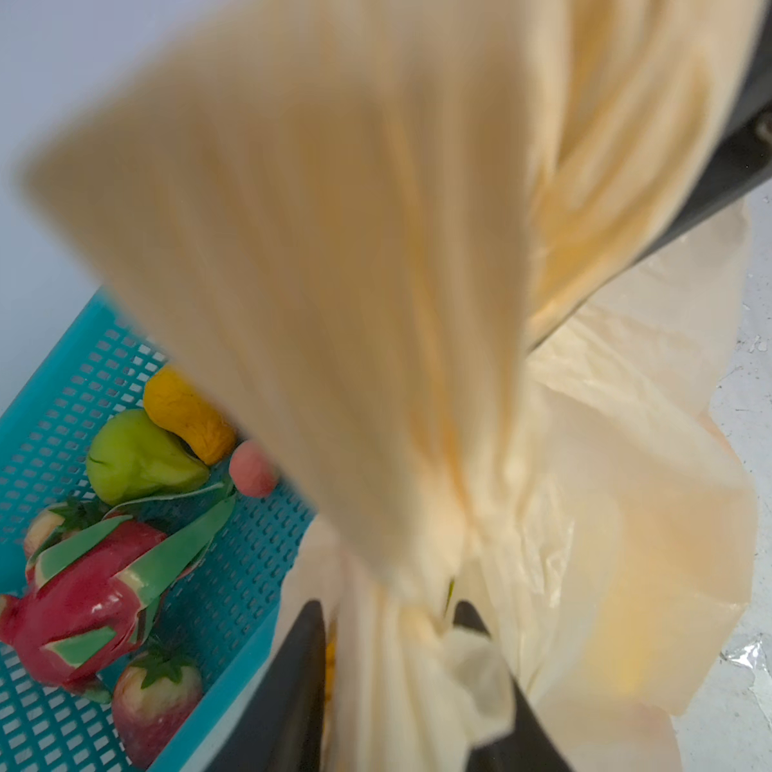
Q1. After a pan to centre the green pear that stops halfway, on which side of centre does the green pear remain, right or left?
A1. Left

Q2. Is the horizontal gap from the red dragon fruit at (82, 617) to the right edge bigger than half the image width?
A2. Yes

Q3. Are both of these false from the camera's view: 'the green pear is right of the gripper' and 'the gripper is left of the green pear'?
A3. Yes

Q4. In normalised coordinates running from -1 at the right edge to +1 at the left edge, is the red dragon fruit at (82, 617)'s horizontal coordinate negative or positive?
A4. Positive

